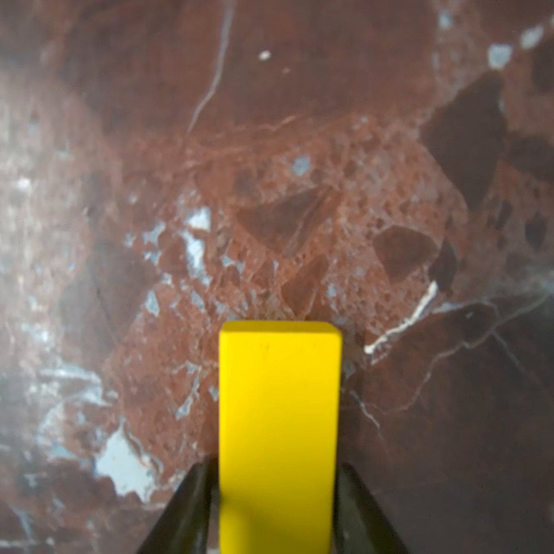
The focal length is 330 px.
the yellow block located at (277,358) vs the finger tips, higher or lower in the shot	higher
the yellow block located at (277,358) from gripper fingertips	39 mm
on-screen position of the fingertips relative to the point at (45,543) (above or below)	above
